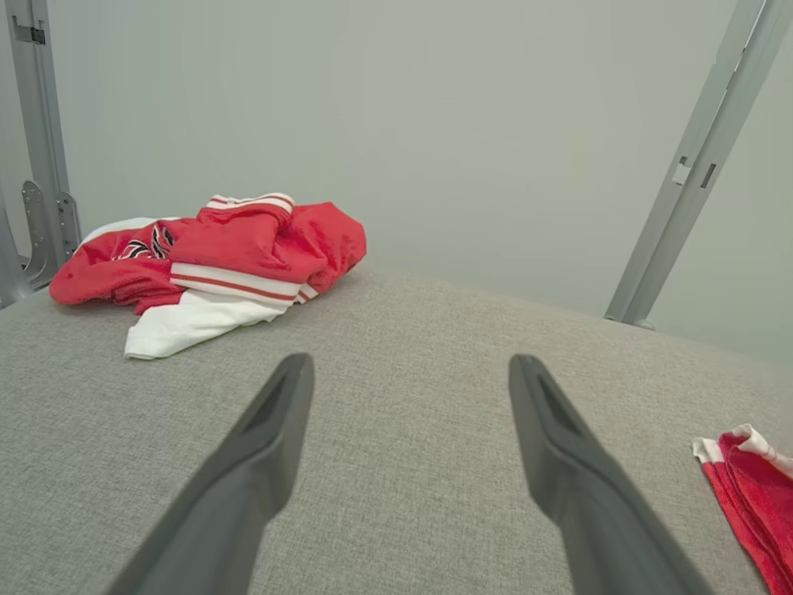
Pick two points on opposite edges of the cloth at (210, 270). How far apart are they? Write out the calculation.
Real size ≈ 20.6 cm
Edges: (106, 299), (363, 228)
Size in pixels = √((363 − 106)² + (299 − 228)²) = 267 px
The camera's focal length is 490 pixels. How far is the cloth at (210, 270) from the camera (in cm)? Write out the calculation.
Distance from the camera = focal length × real size / size in pixels = 490 × 20.6 / 267 = 37.8 cm
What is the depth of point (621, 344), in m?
0.43
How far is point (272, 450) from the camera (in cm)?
8.2
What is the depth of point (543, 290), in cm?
80.6
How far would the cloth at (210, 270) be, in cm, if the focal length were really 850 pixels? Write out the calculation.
Distance from the camera = focal length × real size / size in pixels = 850 × 20.6 / 267 = 65.6 cm
